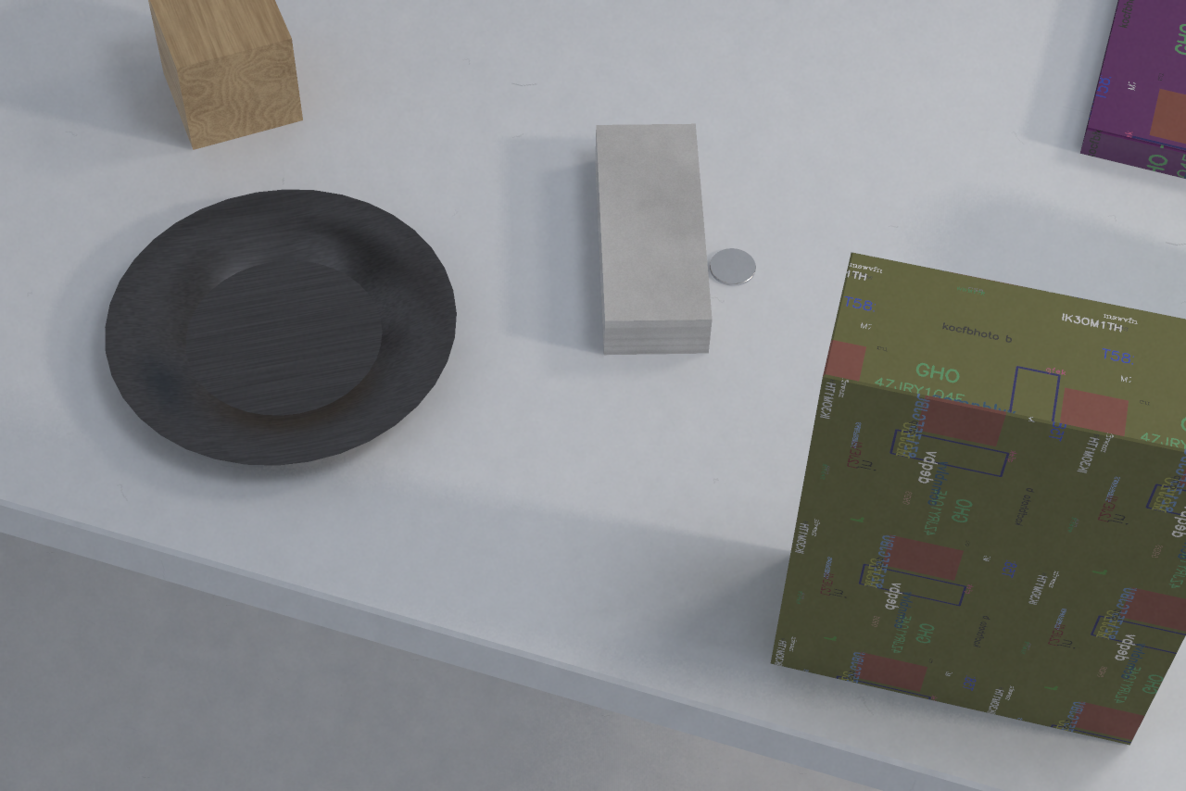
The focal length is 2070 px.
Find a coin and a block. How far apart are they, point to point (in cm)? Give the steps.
Coin: pixel (732, 267), depth ~ 102.5 cm
Block: pixel (651, 240), depth ~ 100.2 cm
Offset across the image ~ 4.2 cm
Depth offset = 102.5 - 100.2 = 2.3 cm
Straight-line distance = sqrt(offset across the image**2 + depth offset**2) = sqrt(4.2**2 + 2.3**2) = 4.8 cm
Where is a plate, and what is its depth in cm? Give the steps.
Pixel: (280, 327)
Opposite edges: (106, 347), (455, 307)
Apparent span = sqrt((455 - 106)**2 + (347 - 307)**2) = 351 px
Physical span ~ 16.5 cm
Distance from the camera = focal length * physical span / apparent span = 2070 * 16.5 / 351 = 97.3 cm
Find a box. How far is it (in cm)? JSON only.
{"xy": [993, 501], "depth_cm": 76.1}
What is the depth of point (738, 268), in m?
1.025
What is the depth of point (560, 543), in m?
0.932
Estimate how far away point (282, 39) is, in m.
1.032
